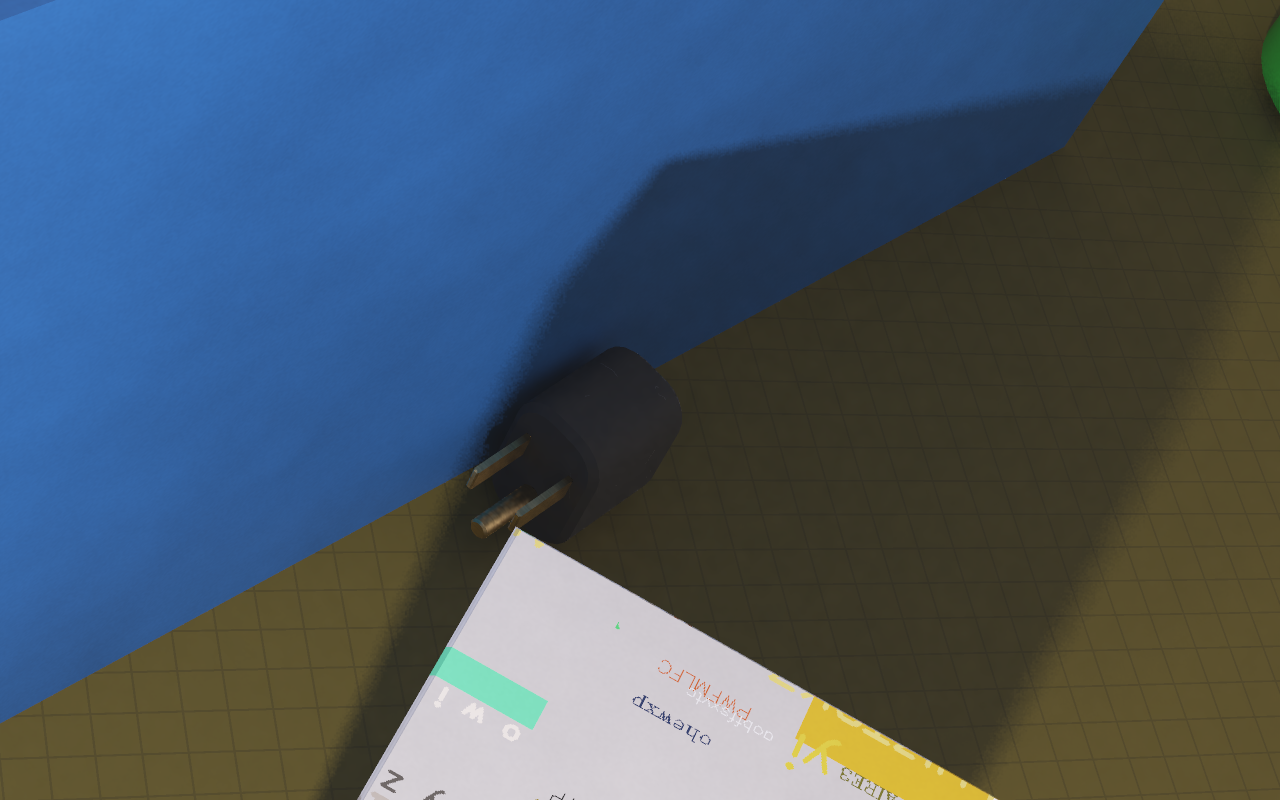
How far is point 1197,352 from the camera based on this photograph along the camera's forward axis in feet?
2.365

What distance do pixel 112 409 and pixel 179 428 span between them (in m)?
0.026

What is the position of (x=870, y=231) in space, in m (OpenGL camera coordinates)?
(0.055, 0.040, -0.691)

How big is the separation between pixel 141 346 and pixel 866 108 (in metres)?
0.206

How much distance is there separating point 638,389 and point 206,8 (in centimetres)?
22.5

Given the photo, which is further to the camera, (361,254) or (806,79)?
(806,79)

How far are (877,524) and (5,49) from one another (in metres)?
0.323

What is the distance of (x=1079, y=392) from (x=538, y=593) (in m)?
0.305

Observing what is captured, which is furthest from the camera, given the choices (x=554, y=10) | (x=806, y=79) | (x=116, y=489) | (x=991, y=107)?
(x=991, y=107)

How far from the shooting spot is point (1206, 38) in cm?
79.3

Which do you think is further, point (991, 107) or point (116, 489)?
point (991, 107)

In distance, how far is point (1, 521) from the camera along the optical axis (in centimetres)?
48.2

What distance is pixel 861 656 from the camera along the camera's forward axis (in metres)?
0.632

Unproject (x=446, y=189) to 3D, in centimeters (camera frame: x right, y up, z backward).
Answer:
(-3.3, 3.6, -50.0)

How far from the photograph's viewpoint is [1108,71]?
722 mm

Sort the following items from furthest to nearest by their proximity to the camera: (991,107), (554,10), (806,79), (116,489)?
(991,107) > (806,79) > (116,489) > (554,10)

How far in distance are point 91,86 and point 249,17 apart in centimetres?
2.7

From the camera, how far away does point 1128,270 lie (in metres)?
0.730

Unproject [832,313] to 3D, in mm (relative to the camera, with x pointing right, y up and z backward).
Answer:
(46, 21, -688)

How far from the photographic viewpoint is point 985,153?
2.313 feet

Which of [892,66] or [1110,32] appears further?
[1110,32]

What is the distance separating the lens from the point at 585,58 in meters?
0.497

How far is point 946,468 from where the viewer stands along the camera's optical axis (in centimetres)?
67.1
